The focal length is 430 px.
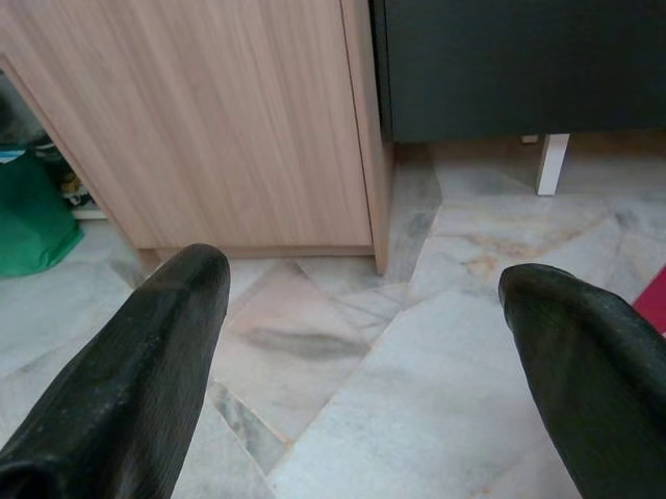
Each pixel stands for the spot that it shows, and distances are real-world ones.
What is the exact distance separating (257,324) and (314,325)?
0.118 meters

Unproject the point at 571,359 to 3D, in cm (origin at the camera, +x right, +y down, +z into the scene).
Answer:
(4.2, 1.9, 7.5)

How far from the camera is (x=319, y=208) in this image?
79.2cm

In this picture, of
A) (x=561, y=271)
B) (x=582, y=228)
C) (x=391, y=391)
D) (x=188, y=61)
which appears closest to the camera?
(x=561, y=271)

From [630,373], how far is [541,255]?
90.4cm

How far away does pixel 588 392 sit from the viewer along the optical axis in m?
0.071

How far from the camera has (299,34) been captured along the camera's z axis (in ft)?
1.871

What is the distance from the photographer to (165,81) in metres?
0.649

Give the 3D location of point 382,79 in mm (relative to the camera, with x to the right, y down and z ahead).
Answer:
(86, -311, 771)

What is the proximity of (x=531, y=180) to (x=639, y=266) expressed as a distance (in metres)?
0.329

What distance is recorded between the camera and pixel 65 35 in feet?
2.026

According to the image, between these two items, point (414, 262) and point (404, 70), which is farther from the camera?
point (414, 262)

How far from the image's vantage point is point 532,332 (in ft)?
0.287

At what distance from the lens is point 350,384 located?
2.415 feet

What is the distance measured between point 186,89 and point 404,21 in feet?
1.212

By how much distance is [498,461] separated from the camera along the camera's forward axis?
0.612 metres

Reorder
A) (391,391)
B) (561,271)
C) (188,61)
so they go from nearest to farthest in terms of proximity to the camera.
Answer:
(561,271) < (188,61) < (391,391)

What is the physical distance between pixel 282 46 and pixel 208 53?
0.112 m

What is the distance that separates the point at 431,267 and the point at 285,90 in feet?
1.559

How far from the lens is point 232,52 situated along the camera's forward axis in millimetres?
602

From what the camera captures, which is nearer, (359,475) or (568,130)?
(359,475)

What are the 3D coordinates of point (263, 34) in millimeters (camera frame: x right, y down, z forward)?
(-98, -294, 577)
